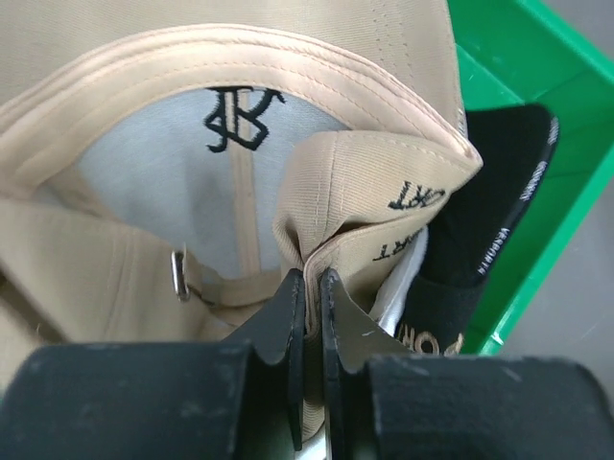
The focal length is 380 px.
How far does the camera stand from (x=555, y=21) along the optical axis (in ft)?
0.74

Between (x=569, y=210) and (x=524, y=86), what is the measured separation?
101mm

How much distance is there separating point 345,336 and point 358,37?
0.386ft

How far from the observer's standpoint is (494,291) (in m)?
0.24

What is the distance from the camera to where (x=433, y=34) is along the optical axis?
145 millimetres

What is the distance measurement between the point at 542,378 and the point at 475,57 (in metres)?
0.30

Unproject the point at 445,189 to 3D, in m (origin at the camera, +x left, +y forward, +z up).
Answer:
(-0.051, 0.143, 0.016)

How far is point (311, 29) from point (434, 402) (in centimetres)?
14.9

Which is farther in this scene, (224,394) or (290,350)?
(290,350)

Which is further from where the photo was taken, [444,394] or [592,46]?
[592,46]

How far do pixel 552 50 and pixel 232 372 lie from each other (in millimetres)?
290

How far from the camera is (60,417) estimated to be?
0.03 metres

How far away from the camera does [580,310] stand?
0.29m

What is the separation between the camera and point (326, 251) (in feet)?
0.42

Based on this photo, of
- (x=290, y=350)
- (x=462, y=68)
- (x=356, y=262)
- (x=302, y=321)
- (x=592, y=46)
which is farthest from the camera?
(x=462, y=68)

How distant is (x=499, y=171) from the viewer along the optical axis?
162 millimetres

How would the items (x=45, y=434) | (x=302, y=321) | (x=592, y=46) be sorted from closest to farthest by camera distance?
(x=45, y=434) < (x=302, y=321) < (x=592, y=46)

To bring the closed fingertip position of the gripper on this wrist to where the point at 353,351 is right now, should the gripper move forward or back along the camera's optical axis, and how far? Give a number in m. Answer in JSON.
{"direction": "back", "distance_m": 0.075}

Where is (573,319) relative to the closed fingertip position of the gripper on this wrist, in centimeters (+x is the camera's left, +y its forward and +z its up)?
(-20.5, 14.3, -5.1)

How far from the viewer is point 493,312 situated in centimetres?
23.2

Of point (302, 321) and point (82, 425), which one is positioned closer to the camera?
point (82, 425)

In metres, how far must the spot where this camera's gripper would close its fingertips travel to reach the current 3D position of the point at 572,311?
0.25

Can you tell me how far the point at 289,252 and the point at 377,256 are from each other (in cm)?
3.5

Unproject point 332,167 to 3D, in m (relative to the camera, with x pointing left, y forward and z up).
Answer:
(-0.007, 0.126, 0.021)

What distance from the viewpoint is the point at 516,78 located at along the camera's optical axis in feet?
0.89

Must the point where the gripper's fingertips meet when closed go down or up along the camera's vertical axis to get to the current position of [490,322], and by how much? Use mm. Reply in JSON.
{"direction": "down", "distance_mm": 37}

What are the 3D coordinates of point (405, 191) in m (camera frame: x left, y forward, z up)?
(-0.034, 0.135, 0.014)
